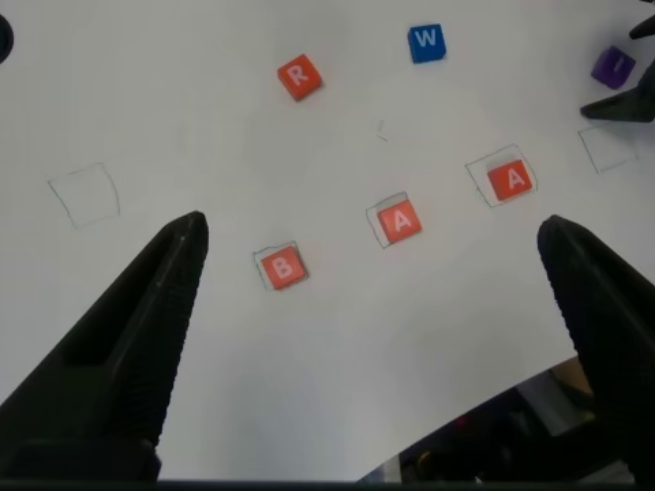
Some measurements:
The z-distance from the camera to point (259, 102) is 41.1 centimeters.
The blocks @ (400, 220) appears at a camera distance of 39.6 centimeters.
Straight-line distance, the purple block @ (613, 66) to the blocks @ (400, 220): 26.7 centimeters.
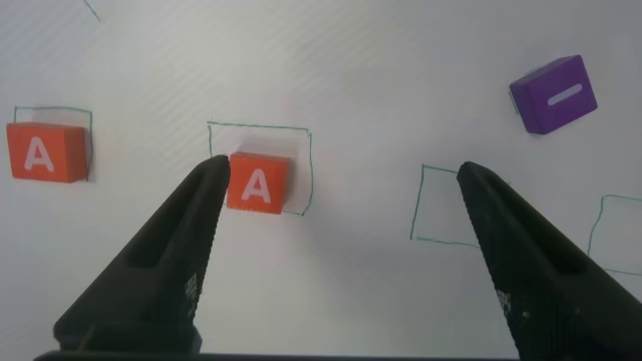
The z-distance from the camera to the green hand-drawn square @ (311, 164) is 18.7 centimeters.
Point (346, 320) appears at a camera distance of 21.2 centimeters.
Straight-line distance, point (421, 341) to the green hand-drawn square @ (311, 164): 14.0 centimeters.
